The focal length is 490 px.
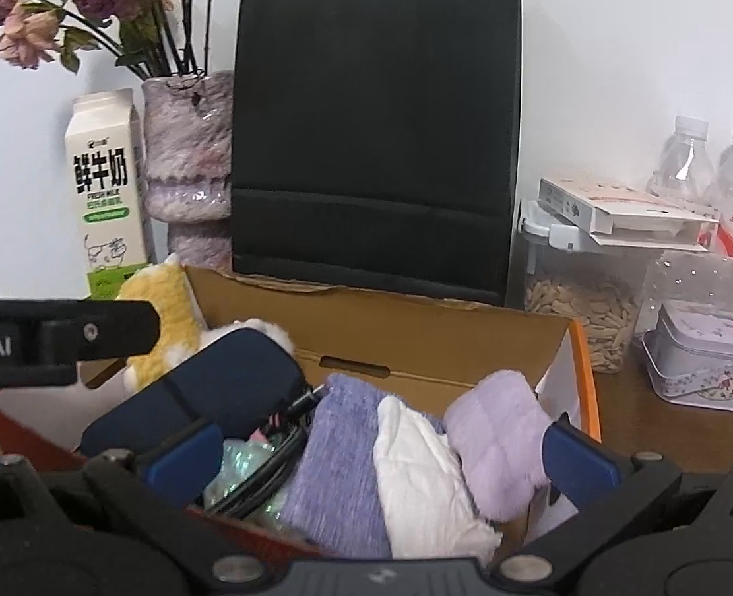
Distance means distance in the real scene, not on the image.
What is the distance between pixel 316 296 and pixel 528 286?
0.557ft

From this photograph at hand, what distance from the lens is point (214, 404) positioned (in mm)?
261

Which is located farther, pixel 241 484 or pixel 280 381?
pixel 280 381

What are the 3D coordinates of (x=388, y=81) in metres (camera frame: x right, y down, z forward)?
(0.016, -0.168, 0.356)

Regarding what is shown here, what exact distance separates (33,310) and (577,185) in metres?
0.396

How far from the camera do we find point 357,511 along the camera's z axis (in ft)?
0.609

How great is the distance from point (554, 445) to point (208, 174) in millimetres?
409

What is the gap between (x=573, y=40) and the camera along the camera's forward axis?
0.384 metres

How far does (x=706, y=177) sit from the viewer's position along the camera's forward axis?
368mm

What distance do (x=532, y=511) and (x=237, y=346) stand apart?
7.83 inches

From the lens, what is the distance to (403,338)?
367 millimetres

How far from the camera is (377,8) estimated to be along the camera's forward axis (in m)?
0.338

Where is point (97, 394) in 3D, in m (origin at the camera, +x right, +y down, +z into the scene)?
(-0.191, 0.067, 0.305)

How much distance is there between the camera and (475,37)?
1.029ft

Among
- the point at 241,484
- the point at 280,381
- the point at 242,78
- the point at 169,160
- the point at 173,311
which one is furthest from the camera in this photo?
the point at 169,160

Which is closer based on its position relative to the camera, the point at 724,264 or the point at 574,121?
the point at 724,264

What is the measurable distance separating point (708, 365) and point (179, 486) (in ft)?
1.234

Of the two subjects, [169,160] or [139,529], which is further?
[169,160]

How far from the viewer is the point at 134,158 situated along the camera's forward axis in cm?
44.0

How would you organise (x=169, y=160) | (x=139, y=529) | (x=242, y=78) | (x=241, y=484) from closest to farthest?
(x=139, y=529) < (x=241, y=484) < (x=242, y=78) < (x=169, y=160)

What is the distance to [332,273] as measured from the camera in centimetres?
43.1

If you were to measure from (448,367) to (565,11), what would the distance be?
34.4 cm

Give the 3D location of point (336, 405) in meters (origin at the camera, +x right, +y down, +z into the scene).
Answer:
(-0.016, 0.056, 0.252)
